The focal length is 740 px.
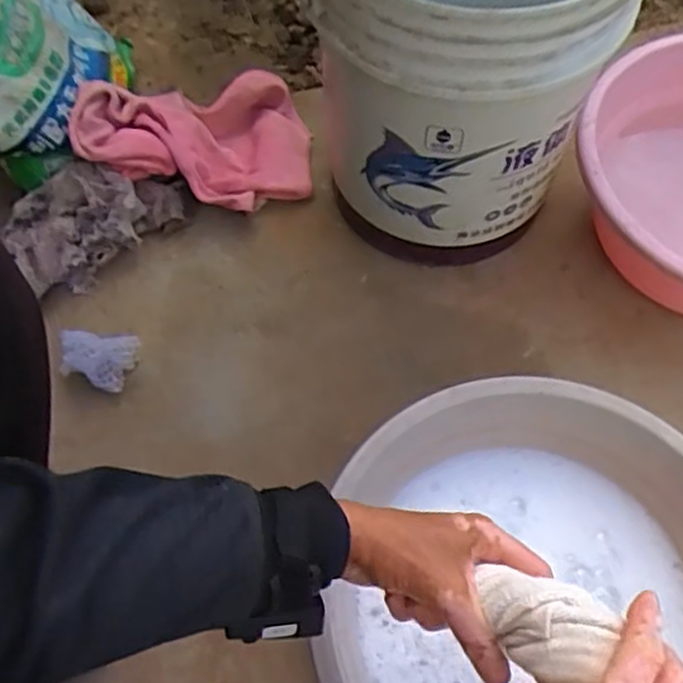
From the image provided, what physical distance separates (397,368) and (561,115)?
1.026 ft

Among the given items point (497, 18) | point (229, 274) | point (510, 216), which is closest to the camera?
point (497, 18)

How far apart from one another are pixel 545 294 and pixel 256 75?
0.485m

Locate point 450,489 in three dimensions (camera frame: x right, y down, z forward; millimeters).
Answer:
(103, 141, 700)

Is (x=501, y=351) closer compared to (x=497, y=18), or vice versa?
(x=497, y=18)

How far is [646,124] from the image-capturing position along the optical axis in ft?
3.023

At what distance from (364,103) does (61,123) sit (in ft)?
1.265

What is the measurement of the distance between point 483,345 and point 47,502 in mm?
558

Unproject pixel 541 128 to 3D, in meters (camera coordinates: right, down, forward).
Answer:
(0.187, -0.198, 0.688)

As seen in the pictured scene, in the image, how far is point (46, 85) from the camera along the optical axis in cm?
90.8

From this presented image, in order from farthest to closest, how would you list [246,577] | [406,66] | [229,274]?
[229,274], [406,66], [246,577]

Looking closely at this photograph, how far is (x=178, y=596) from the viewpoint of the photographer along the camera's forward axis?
431 mm

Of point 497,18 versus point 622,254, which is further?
point 622,254

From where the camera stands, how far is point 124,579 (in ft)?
1.333

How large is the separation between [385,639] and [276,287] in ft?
1.401

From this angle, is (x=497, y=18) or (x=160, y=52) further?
(x=160, y=52)

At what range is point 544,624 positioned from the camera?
0.457 metres

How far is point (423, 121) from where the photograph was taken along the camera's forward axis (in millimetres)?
666

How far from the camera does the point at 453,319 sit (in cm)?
85.7

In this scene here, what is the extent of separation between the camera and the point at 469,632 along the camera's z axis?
1.577 feet

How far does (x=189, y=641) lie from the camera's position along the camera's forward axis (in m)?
0.684

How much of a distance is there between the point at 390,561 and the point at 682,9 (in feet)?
3.435

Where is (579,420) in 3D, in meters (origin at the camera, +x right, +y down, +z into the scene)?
(0.215, 0.071, 0.666)
